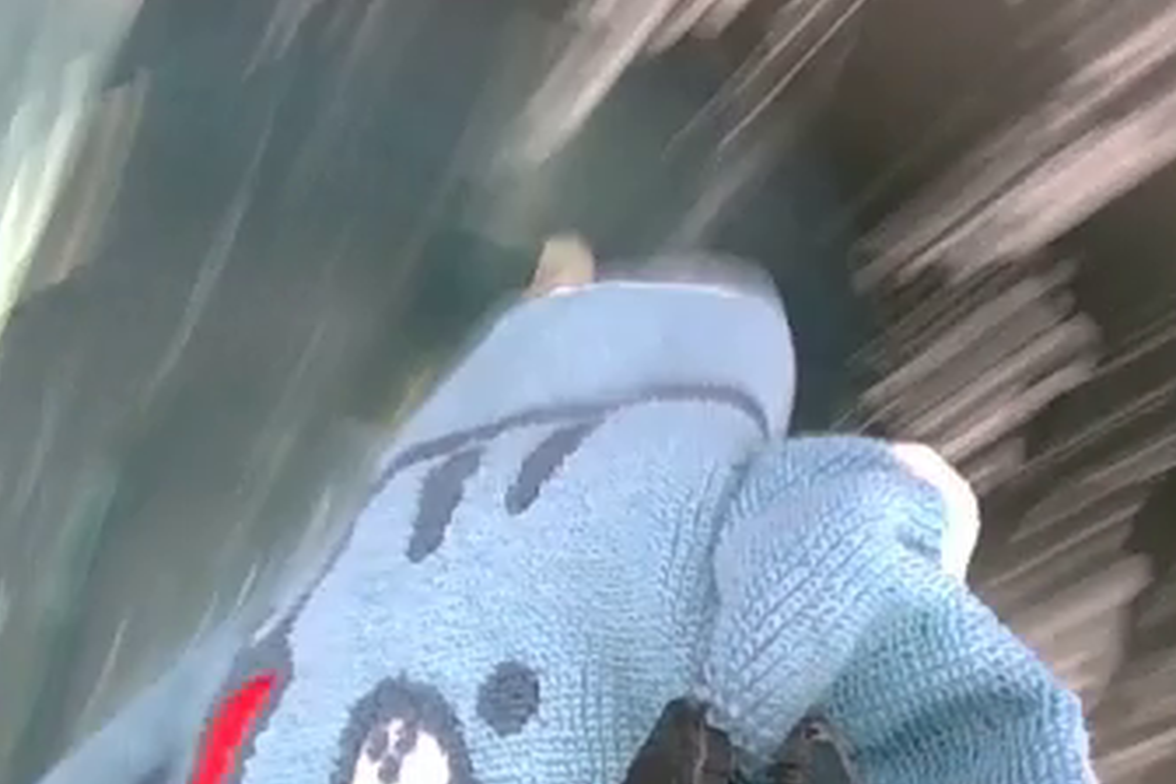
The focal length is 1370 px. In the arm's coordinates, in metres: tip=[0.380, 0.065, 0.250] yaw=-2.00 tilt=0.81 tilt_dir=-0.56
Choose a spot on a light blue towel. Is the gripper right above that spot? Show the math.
Light blue towel: at (600, 540)
Where the gripper would land: (651, 578)
Error right in the picture ~ -0.017 m
Error up in the picture ~ 0.020 m
Picture right, in the arm's axes = (cos(yaw), sin(yaw)) = (cos(-2.00), sin(-2.00)) = (-0.416, -0.909)
Picture up, in the arm's axes = (-sin(yaw), cos(yaw)) = (0.909, -0.416)
Move = error right * picture right + error up * picture up = -0.017 * (-0.416, -0.909) + 0.020 * (0.909, -0.416) = (0.025, 0.007) m
Goal = tip + move = (0.380, 0.065) + (0.025, 0.007) = (0.405, 0.072) m
Distance to move = sqrt(0.025**2 + 0.007**2) = 0.026 m
Lined up (within 0.02 m)? 0.026 >= 0.02, so no
